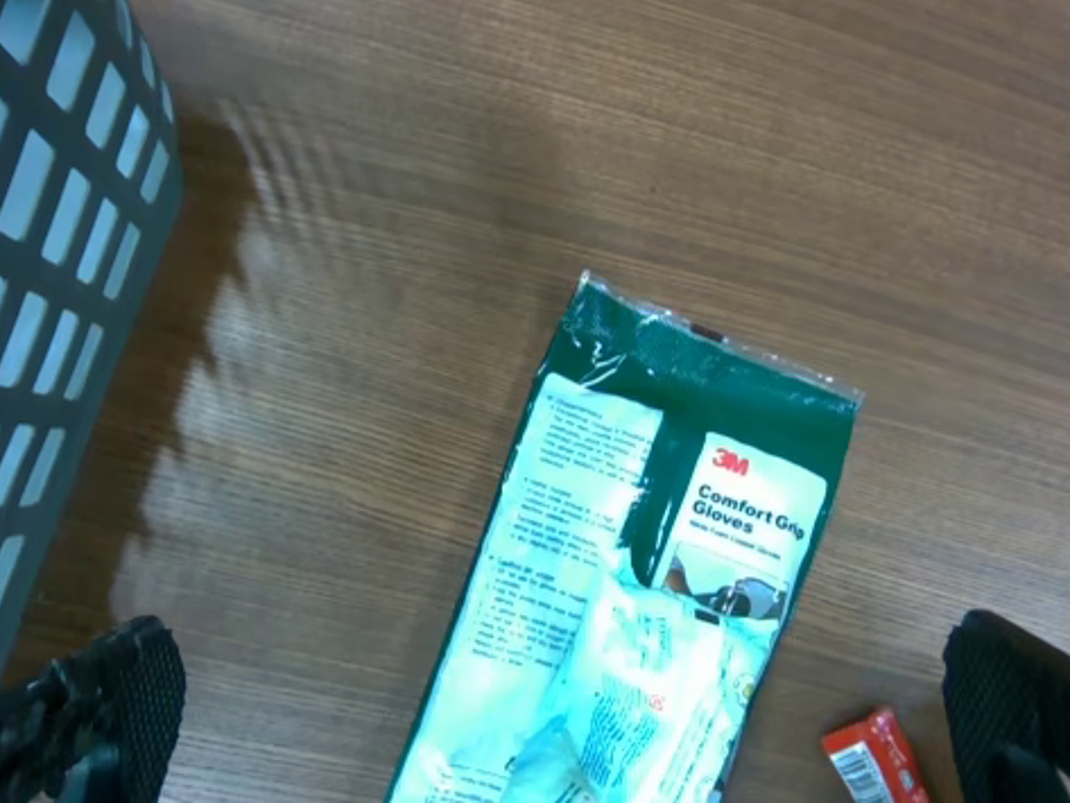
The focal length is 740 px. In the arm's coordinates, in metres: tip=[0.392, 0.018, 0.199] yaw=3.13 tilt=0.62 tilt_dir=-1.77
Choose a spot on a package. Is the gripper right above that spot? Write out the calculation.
Package: pixel (630, 580)
Where the gripper would land: (500, 556)
Gap right in the picture ≈ 0.048 m
Gap up in the picture ≈ -0.007 m
Picture right, in the arm's axes = (cos(yaw), sin(yaw)) = (cos(3.13), sin(3.13)) = (-1.000, 0.012)
Picture up, in the arm's axes = (-sin(yaw), cos(yaw)) = (-0.012, -1.000)
Move = gap right * picture right + gap up * picture up = 0.048 * (-1.000, 0.012) + (-0.007) * (-0.012, -1.000) = (-0.048, 0.008) m
New position = tip + move = (0.392, 0.018) + (-0.048, 0.008) = (0.344, 0.026) m
Distance to move = sqrt((-0.048)^2 + 0.008^2) = 0.049 m
Lined up (within 0.02 m)? 0.049 >= 0.02, so no
